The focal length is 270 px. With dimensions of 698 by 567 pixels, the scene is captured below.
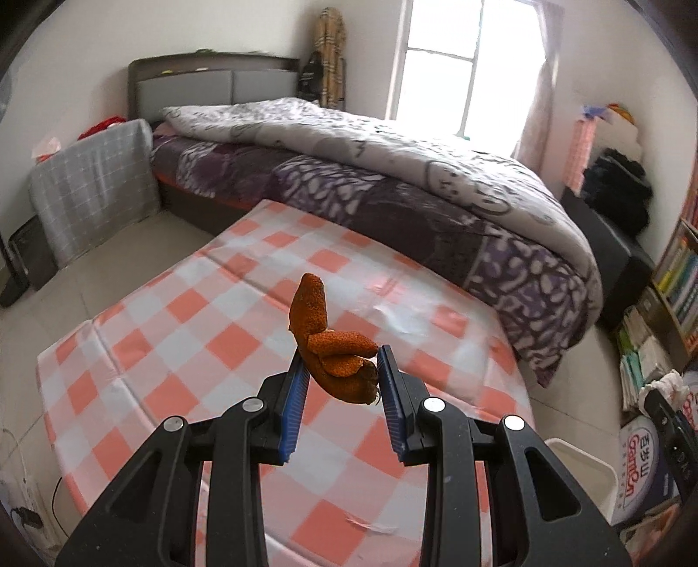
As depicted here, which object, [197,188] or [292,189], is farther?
[197,188]

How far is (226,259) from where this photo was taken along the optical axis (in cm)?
44.5

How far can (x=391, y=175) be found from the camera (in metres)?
0.589

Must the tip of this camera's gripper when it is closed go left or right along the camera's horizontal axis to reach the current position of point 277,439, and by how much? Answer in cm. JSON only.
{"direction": "left", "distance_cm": 1.8}

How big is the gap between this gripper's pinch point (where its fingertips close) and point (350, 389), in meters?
0.029

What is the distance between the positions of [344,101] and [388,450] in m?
2.942

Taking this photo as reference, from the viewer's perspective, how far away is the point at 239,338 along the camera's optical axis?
1.091 ft

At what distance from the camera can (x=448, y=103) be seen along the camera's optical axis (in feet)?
6.252

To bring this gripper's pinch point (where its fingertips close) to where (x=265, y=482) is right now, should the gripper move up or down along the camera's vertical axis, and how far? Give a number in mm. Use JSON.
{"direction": "down", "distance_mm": 153}

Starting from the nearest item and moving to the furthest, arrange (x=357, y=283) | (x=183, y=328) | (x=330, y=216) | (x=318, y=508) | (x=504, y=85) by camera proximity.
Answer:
(x=318, y=508), (x=183, y=328), (x=357, y=283), (x=330, y=216), (x=504, y=85)

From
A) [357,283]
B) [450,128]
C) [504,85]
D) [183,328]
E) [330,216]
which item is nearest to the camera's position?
[183,328]

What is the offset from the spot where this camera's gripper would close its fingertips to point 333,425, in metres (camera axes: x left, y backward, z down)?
(0.011, -0.133, 0.111)

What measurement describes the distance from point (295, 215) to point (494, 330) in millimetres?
477

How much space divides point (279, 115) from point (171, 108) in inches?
26.21

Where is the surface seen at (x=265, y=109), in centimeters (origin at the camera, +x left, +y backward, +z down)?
(48.3, -134.4, -111.2)

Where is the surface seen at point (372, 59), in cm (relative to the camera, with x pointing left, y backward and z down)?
(-28.0, -189.3, -222.9)

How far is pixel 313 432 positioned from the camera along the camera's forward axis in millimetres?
255

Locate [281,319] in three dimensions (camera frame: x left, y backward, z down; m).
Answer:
(0.087, -0.365, 0.041)

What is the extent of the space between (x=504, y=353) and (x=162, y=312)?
1.780 feet

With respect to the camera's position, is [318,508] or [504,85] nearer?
[318,508]

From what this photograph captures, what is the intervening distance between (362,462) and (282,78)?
249.2 cm

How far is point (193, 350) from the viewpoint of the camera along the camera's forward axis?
0.305m

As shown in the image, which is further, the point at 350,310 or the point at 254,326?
the point at 350,310

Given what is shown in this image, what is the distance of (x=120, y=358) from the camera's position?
0.267m

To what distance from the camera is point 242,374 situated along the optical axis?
0.294 metres

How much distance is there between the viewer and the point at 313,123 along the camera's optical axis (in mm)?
729

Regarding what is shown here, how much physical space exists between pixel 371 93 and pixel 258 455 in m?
2.880
